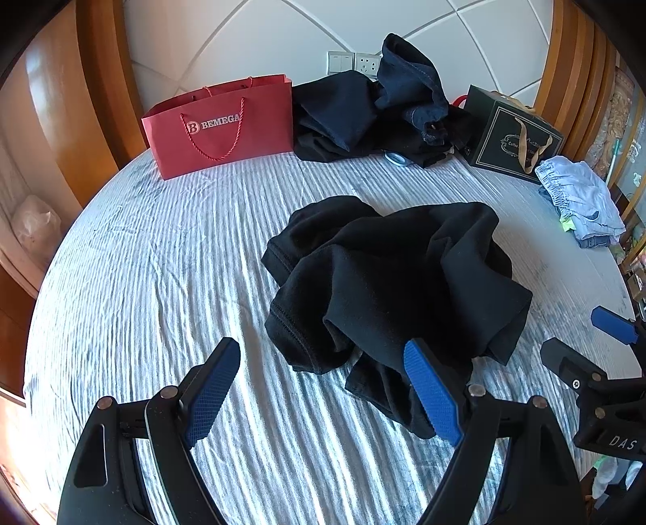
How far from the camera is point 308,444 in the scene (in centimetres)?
18.6

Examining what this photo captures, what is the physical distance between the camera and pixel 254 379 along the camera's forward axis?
22.2 centimetres

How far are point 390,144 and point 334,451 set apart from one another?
19.70 inches

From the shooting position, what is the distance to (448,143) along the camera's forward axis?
425 mm

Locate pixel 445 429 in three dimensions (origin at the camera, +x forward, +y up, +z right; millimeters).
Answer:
(65, -55, 44)

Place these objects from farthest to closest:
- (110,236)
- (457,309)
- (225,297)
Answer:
(110,236)
(225,297)
(457,309)

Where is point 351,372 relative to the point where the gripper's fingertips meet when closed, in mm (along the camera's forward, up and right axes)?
(84, -60, 30)

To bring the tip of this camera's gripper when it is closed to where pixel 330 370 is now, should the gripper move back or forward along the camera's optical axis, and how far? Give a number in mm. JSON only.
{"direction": "forward", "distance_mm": 91}

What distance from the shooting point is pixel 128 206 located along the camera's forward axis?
1.263 feet

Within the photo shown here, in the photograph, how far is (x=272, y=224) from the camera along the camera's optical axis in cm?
34.1

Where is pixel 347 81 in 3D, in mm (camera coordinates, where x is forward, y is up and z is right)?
(405, 395, 59)

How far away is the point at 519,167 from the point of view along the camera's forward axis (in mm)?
439

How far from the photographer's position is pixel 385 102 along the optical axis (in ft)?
1.180

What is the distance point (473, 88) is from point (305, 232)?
0.558m

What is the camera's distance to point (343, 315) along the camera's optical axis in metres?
0.185

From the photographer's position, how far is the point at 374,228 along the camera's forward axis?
0.271 metres

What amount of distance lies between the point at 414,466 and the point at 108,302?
431 millimetres

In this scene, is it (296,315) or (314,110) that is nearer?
(296,315)

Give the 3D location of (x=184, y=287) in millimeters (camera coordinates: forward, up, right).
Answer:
(280, -22, -171)

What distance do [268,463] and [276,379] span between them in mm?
87

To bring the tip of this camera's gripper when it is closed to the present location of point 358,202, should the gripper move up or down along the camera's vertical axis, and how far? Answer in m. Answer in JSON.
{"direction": "up", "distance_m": 0.123}

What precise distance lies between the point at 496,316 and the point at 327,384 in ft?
0.535

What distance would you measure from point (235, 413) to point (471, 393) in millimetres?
212

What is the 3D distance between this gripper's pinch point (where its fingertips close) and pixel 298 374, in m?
0.118

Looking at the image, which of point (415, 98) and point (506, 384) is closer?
point (506, 384)

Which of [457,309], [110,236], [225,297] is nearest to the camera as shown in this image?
[457,309]

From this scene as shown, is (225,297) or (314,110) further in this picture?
(314,110)
